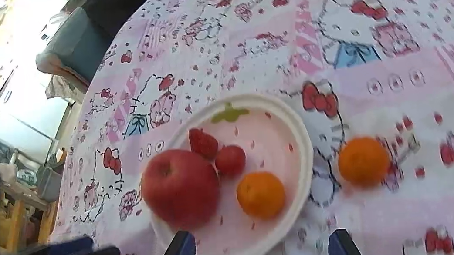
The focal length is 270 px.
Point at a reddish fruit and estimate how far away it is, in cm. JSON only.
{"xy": [179, 182], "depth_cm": 24.2}
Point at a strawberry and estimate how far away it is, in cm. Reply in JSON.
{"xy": [203, 143], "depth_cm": 29.6}
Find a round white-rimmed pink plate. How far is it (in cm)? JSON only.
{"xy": [263, 126], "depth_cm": 29.4}
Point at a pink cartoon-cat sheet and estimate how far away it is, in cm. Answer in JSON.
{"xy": [440, 33], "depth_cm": 21.9}
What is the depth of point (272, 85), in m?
0.303
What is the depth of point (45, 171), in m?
1.344
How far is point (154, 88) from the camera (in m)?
0.423
